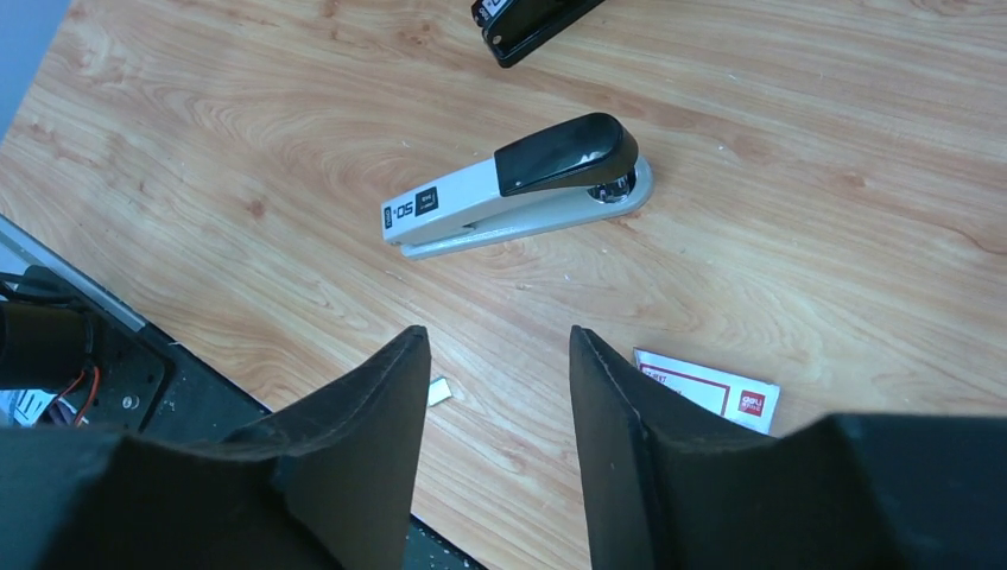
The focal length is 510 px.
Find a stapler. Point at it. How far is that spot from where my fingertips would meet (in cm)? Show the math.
Where the fingertips would meet: pixel (478, 344), depth ≈ 14.9 cm
Stapler: pixel (568, 177), depth ≈ 23.7 cm
Forward = object depth − fingertip depth = 23.7 − 14.9 = 8.8 cm
Right of the fingertips ≈ 3.8 cm
Down from the fingertips ≈ -6.7 cm
Total distance = √(forward² + right² + down²) = √(8.8² + 3.8² + (-6.7)²) = 11.7 cm
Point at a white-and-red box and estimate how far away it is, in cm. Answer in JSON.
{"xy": [735, 397], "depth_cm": 23.6}
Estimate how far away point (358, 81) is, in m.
0.361
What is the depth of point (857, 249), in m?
0.240
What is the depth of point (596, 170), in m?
0.233
